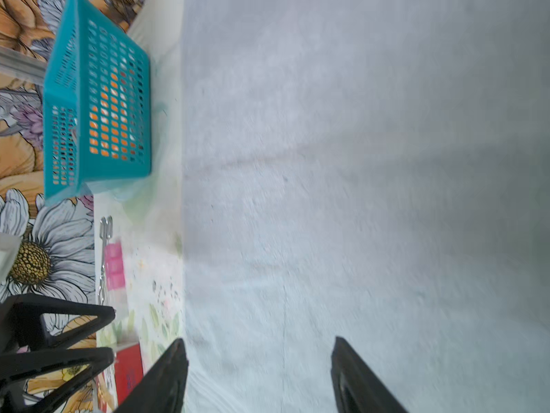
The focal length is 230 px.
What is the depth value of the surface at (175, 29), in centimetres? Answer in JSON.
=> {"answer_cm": 33.3}
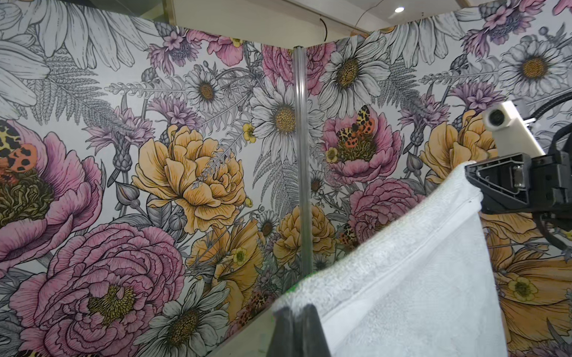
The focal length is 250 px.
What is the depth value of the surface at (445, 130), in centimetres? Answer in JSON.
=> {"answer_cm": 69.9}
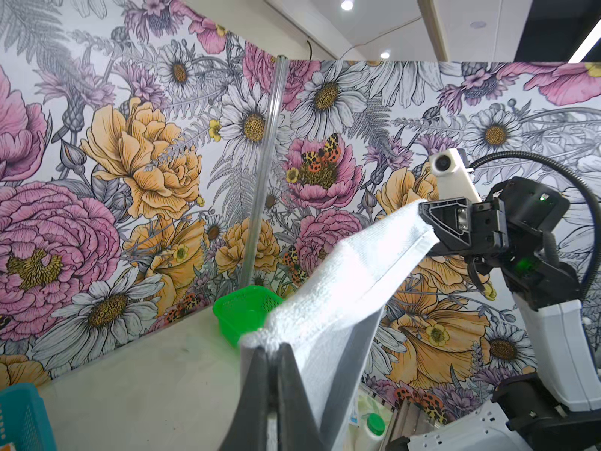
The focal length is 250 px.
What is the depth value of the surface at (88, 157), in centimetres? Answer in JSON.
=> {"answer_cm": 54.5}
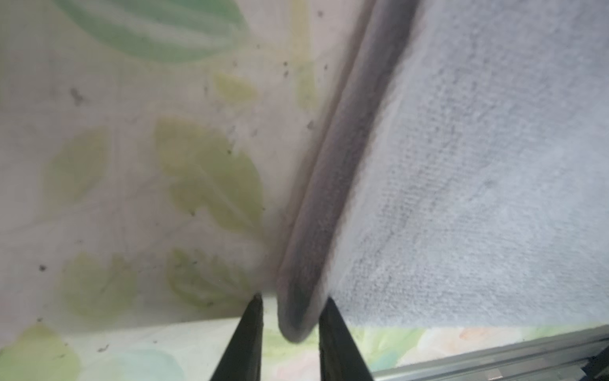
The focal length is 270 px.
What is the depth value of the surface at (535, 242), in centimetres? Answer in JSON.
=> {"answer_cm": 10.5}
